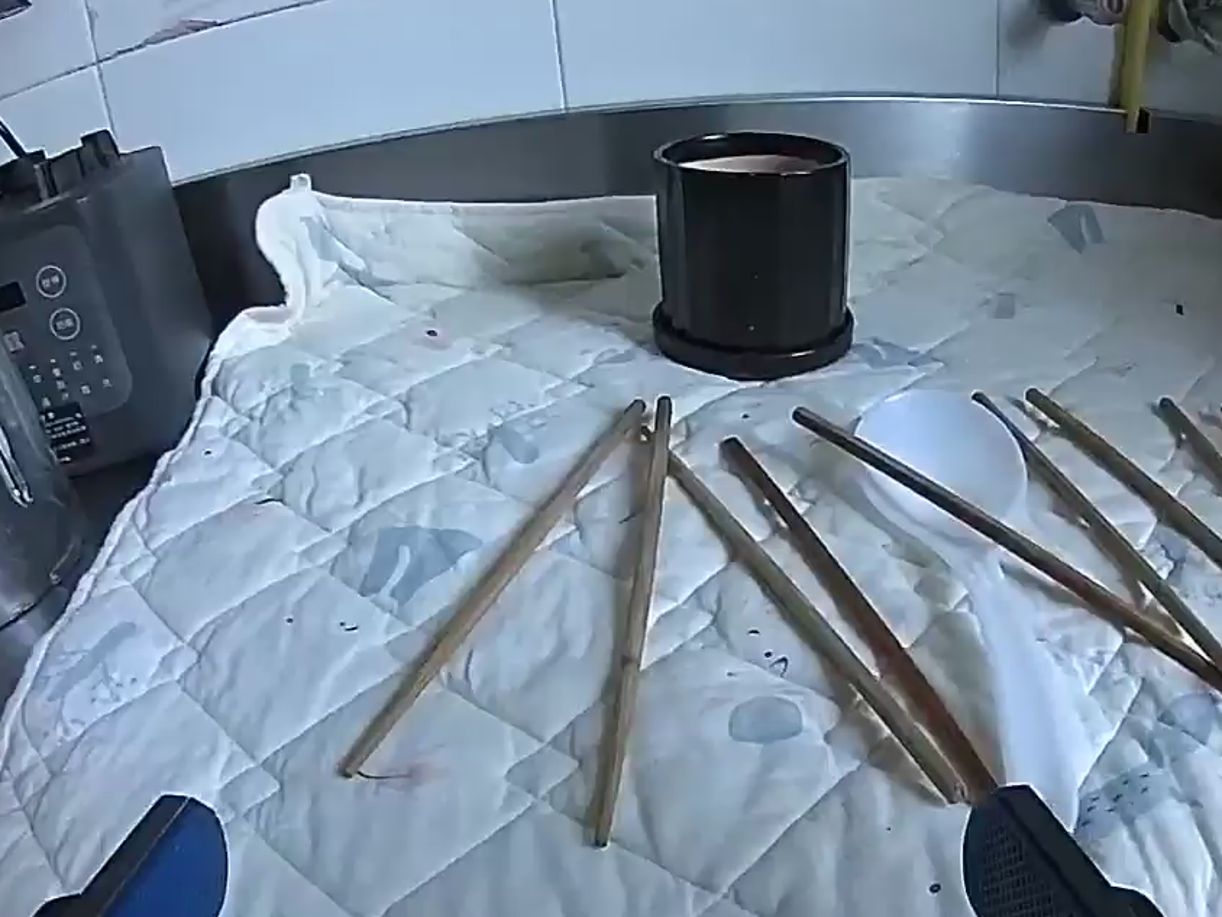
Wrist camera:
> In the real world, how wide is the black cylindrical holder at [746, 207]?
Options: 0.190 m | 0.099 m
0.099 m
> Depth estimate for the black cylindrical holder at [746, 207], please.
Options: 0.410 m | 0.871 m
0.410 m
